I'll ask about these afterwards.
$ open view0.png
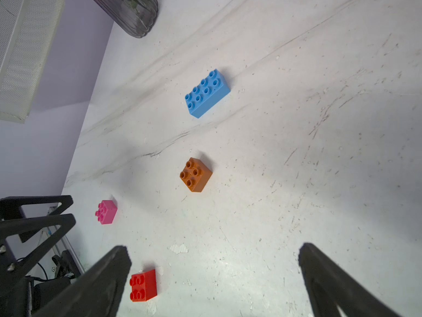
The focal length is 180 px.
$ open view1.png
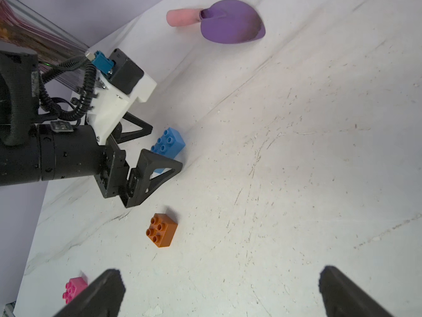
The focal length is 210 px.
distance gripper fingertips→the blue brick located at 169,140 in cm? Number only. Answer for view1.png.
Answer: 24.7
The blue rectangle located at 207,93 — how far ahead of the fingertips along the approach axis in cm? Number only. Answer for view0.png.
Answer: 19.6
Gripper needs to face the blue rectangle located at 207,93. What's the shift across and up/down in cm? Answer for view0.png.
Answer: 0.7 left and 4.0 up
